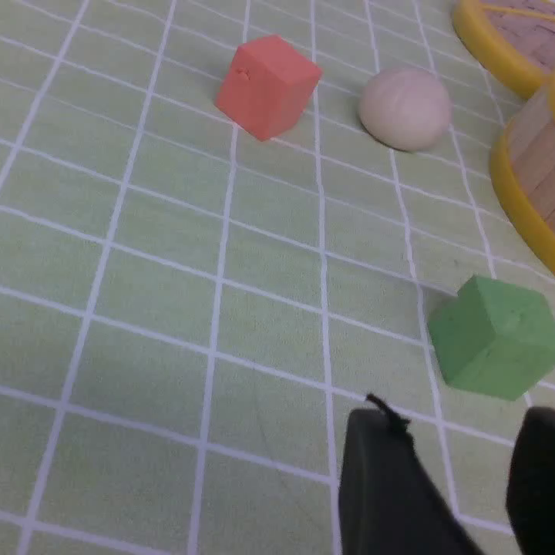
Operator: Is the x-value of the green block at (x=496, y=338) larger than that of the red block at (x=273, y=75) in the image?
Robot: yes
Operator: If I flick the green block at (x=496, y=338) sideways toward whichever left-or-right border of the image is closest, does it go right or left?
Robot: right
